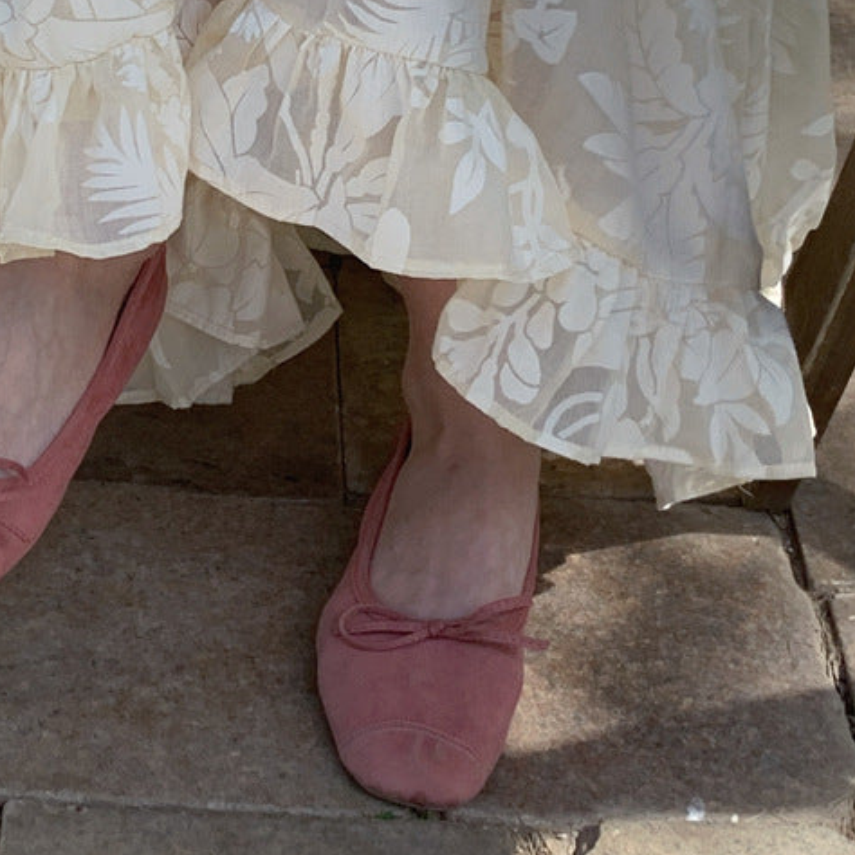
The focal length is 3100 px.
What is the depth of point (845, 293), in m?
1.311
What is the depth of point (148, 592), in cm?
127.2
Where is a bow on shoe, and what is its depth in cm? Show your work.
Location: (422, 628)
Endpoints: (338, 626), (547, 639)
Apparent span = √((547 − 338)² + (639 − 626)²) = 209 px
Actual span ≈ 8.2 cm
Depth = focal length × actual span / apparent span = 3100 × 8.2 / 209 = 121.6 cm
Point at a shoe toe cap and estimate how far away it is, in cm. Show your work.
Location: (413, 765)
Endpoints: (338, 749), (486, 781)
Apparent span = √((486 − 338)² + (781 − 749)²) = 151 px
Actual span ≈ 5.7 cm
Depth = focal length × actual span / apparent span = 3100 × 5.7 / 151 = 117.0 cm
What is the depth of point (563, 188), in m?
1.159
